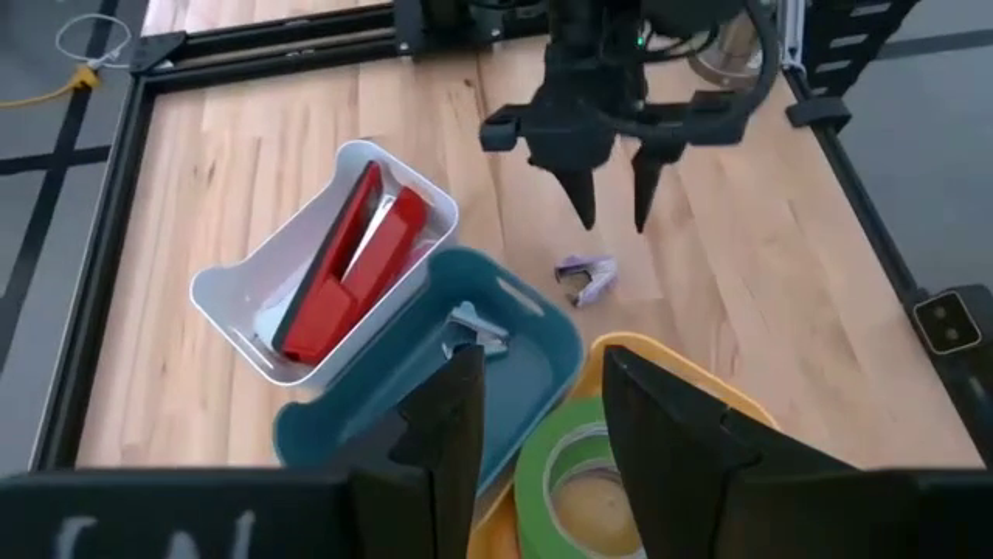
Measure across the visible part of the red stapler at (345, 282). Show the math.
True size ≈ 16.2 cm
Opposite edges: (300, 361), (397, 194)
Size in pixels = √((397 − 300)² + (361 − 194)²) = 193 px
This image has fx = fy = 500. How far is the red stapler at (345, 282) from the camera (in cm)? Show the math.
Depth = focal length × true size / size in pixels = 500 × 16.2 / 193 = 42.0 cm
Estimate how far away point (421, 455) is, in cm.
6.1
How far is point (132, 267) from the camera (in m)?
0.50
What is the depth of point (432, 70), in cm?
59.1
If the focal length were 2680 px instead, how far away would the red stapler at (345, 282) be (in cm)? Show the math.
Depth = focal length × true size / size in pixels = 2680 × 16.2 / 193 = 225.0 cm
